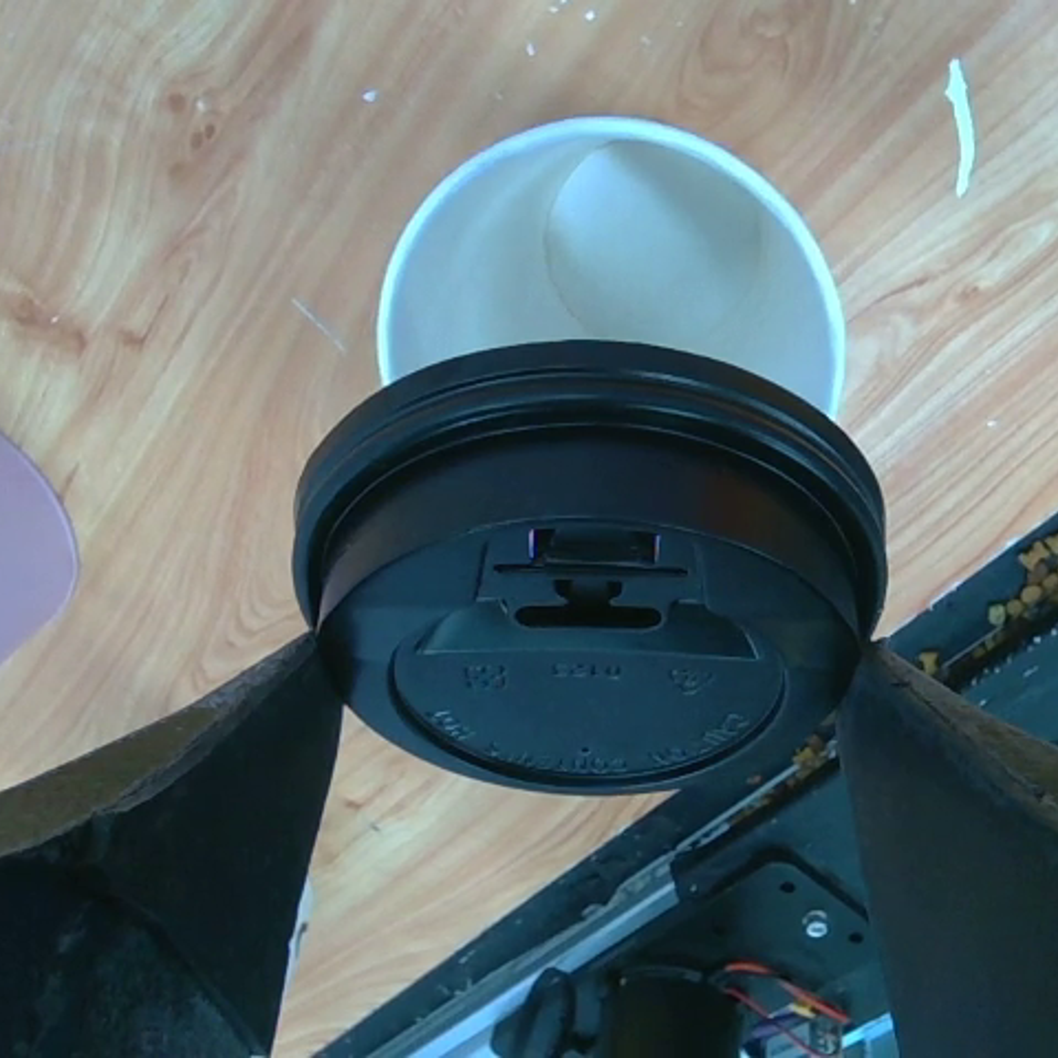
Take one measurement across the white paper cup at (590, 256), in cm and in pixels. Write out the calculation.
Physical span: about 7.8 cm
Edge pixels: (397, 241), (832, 277)
Apparent span = sqrt((832 - 397)^2 + (277 - 241)^2) = 436 px
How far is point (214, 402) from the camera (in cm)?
32.0
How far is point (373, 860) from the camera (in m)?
0.423
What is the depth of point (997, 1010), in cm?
8.8
